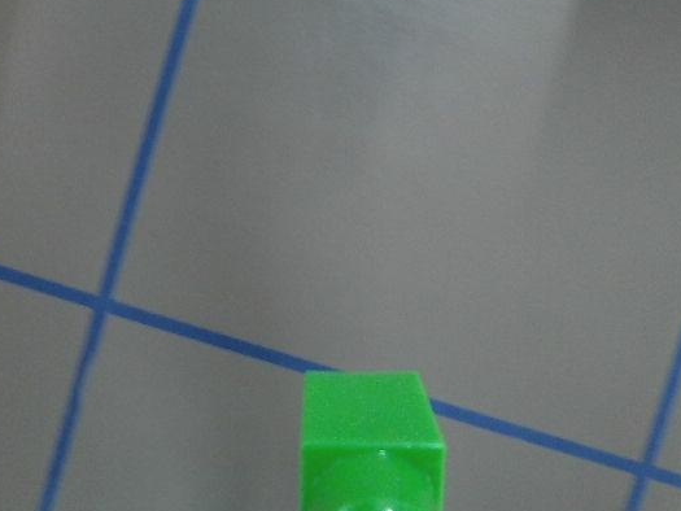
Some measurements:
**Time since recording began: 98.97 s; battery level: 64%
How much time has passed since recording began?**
98.97 s

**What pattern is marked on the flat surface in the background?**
Straight lines cross each other to form a large grid.

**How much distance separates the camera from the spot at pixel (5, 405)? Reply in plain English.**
Close to 16.2 inches.

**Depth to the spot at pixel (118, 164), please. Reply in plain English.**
It's 16.0 inches away.

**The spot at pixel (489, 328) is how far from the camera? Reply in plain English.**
Roughly 16.9 inches from the viewpoint.

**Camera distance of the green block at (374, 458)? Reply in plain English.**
Roughly 6.5 inches.

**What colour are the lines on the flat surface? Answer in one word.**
Blue

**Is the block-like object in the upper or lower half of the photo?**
The lower half

